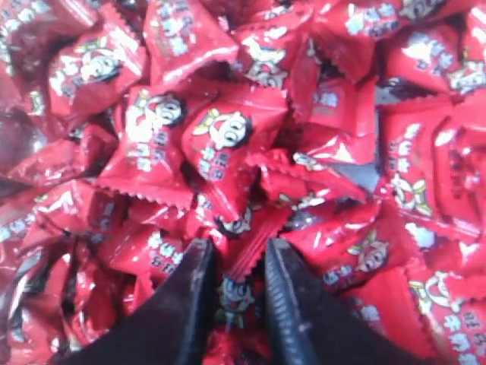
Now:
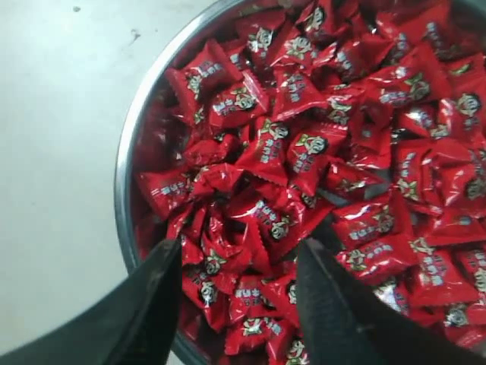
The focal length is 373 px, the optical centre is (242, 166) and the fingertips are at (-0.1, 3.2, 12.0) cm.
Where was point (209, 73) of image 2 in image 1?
[22, 20]
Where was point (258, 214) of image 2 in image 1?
[154, 258]
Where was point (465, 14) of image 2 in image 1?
out of view
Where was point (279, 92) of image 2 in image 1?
[148, 38]
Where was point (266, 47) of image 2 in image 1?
out of view
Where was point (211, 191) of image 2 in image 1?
[58, 234]
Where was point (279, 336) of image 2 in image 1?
out of view
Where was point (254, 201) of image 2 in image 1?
[145, 236]
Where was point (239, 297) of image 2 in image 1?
out of view
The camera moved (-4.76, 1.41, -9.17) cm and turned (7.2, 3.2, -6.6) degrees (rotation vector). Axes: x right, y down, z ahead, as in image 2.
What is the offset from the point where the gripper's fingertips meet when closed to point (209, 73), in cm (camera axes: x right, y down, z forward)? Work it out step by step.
Same point in image 1: (22, 20)
Lens distortion: small
Without the rotation = (22, 20) rotated by (-7.2, -3.2, 6.6) degrees = (19, 43)
Parallax in x = 19 - 209 = -190 px
Pixels from centre = 19 - 242 = -223 px
Depth = (focal length * move right - pixels from centre * move ahead) / parallax = (373 * (-4.76) - (-223) * (-9.17)) / (-190) = (-1775.48 - 2044.91) / (-190) = -3820.39 / (-190) = 20.1 cm
Right of the camera = (x - centre x) * depth / focal length = (209 - 242) * 20.1 / 373 = -1.8 cm
Down from the camera = (y - centre y) * depth / focal length = (73 - 166) * 20.1 / 373 = -5.0 cm
Offset = (right, down, depth) - fingertips = (-1.8, -5.0, 20.1) - (-0.1, 3.2, 12.0) = (-1.7, -8.2, 8.1) cm
Between the fingers? no
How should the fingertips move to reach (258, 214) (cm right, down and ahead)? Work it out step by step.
Same point in image 1: (154, 258)
Lens distortion: small
Without the rotation = (154, 258) rotated by (-7.2, -3.2, 6.6) degrees = (114, 299)
Parallax in x = 114 - 258 = -144 px
Pixels from centre = 114 - 242 = -128 px
Depth = (focal length * move right - pixels from centre * move ahead) / parallax = (373 * (-4.76) - (-128) * (-9.17)) / (-144) = (-1775.48 - 1173.76) / (-144) = -2949.24 / (-144) = 20.5 cm
Right of the camera = (x - centre x) * depth / focal length = (258 - 242) * 20.5 / 373 = 0.9 cm
Down from the camera = (y - centre y) * depth / focal length = (214 - 166) * 20.5 / 373 = 2.6 cm
Offset = (right, down, depth) - fingertips = (0.9, 2.6, 20.5) - (-0.1, 3.2, 12.0) = (1.0, -0.6, 8.5) cm
Between the fingers? no
